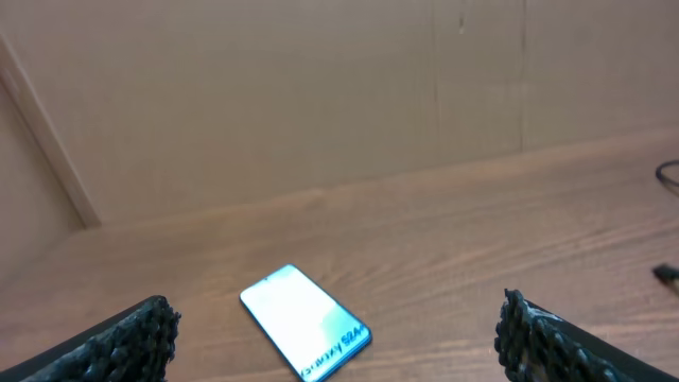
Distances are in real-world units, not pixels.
The spot at (225, 64) and the spot at (386, 227) are 37 centimeters apart.
The spot at (150, 331) lies at roughly 8 centimeters from the camera.
The spot at (334, 75) sits 57 centimeters from the camera.
The z-distance from the camera to the spot at (490, 156) is 63 centimeters.
The distance from the spot at (490, 156) to the spot at (334, 75) is 32 centimeters.
Of the spot at (386, 227) and the spot at (507, 324), the one farther from the camera is the spot at (386, 227).
